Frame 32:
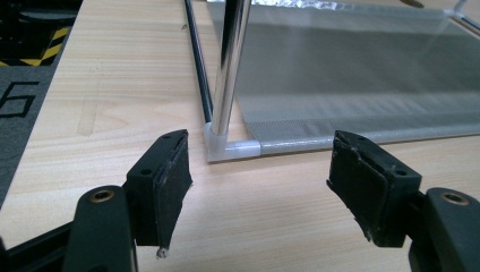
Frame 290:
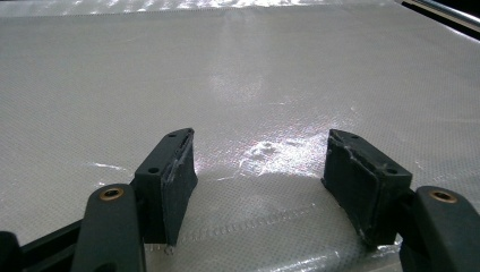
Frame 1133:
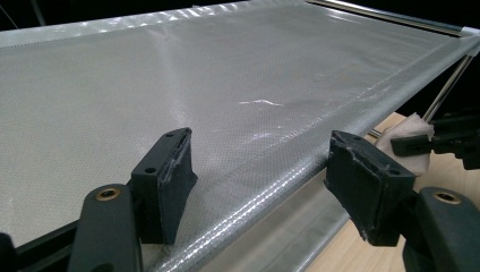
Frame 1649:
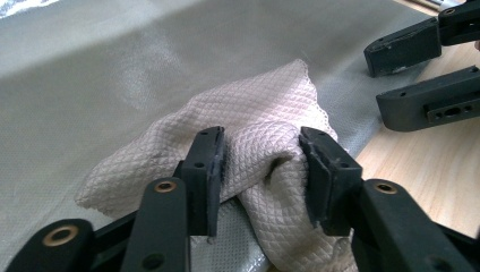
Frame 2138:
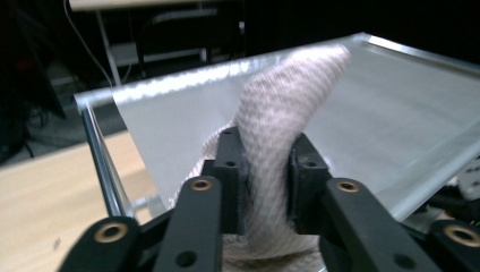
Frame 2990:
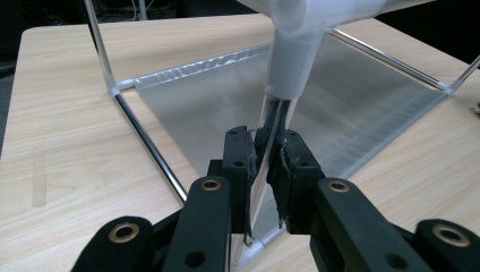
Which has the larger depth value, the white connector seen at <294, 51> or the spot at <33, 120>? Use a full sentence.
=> Out of the white connector seen at <294, 51> and the spot at <33, 120>, the one further from the camera is the spot at <33, 120>.
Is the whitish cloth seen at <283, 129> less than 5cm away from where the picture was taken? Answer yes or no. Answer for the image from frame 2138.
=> No
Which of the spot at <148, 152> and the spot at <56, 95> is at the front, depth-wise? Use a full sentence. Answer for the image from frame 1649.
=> Of the two, the spot at <148, 152> and the spot at <56, 95>, the one nearest the camera is the spot at <148, 152>.
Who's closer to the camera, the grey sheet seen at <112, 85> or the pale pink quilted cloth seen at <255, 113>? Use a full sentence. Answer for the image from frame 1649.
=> Of the pale pink quilted cloth seen at <255, 113> and the grey sheet seen at <112, 85>, the one nearer the lens is the pale pink quilted cloth.
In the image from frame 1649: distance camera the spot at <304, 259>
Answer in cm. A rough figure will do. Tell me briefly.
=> The spot at <304, 259> appears at a camera distance of 8cm.
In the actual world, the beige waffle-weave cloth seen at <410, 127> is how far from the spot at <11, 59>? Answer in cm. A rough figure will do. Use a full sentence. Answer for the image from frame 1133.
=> The segment joining the beige waffle-weave cloth seen at <410, 127> and the spot at <11, 59> has a length of 48cm.
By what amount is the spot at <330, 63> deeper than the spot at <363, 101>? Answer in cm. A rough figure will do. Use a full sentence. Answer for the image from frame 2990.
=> Along the optical axis, the spot at <330, 63> is offset behind the spot at <363, 101> by 8cm.
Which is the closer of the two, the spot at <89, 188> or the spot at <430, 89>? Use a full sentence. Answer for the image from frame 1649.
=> The spot at <89, 188> and the spot at <430, 89> differ in depth, and the closer of them is the spot at <89, 188>.
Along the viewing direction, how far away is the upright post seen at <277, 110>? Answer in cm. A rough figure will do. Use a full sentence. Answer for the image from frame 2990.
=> Measured from the camera, the upright post seen at <277, 110> is 9cm away.
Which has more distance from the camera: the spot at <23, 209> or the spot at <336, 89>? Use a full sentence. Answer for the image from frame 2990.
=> Comparing how far the spot at <336, 89> and the spot at <23, 209> are from the camera, the farther is the spot at <336, 89>.
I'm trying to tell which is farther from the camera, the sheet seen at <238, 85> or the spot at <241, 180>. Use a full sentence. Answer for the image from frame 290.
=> Of the sheet seen at <238, 85> and the spot at <241, 180>, the one sitting further away is the sheet seen at <238, 85>.
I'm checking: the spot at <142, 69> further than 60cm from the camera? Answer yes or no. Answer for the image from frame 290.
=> No
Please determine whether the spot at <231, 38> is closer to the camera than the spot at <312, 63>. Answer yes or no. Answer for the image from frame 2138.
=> No
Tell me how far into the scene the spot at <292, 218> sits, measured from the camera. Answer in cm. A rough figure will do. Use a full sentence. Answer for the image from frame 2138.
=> Along the camera's viewing axis, the spot at <292, 218> is 9cm out.
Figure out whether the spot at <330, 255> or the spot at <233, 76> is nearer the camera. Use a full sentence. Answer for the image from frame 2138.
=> Between the spot at <233, 76> and the spot at <330, 255>, the one that comes first in depth is the spot at <330, 255>.
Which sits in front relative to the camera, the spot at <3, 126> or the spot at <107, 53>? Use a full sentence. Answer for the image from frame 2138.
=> Looking at the spot at <3, 126> and the spot at <107, 53>, what sits nearer the lens is the spot at <3, 126>.
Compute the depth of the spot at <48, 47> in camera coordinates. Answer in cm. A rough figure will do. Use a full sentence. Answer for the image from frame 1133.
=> Along the camera's viewing axis, the spot at <48, 47> is 29cm out.
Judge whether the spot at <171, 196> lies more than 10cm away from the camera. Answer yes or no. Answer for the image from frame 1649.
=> No
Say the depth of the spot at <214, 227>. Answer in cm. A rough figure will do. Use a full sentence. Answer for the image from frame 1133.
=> Looking through the camera, the spot at <214, 227> is about 8cm away.
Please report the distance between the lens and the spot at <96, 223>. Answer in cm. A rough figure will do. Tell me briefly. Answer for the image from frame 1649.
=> The spot at <96, 223> is at a depth of 9cm.
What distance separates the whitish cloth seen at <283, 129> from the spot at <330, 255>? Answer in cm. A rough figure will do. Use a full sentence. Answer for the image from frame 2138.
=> The whitish cloth seen at <283, 129> and the spot at <330, 255> sit about 4cm from each other.
